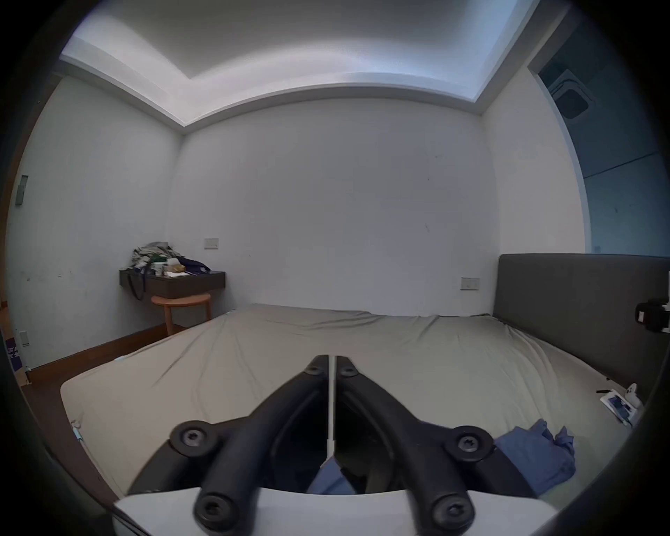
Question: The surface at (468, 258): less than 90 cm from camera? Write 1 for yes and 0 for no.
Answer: 0

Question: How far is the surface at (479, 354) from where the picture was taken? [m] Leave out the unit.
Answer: 0.708

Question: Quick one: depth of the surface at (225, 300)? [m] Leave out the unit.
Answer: 1.565

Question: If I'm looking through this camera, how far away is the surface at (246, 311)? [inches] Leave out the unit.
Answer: 51.0

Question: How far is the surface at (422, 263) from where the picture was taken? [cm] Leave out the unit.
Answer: 134.9

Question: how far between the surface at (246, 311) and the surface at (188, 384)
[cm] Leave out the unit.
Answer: 87.0

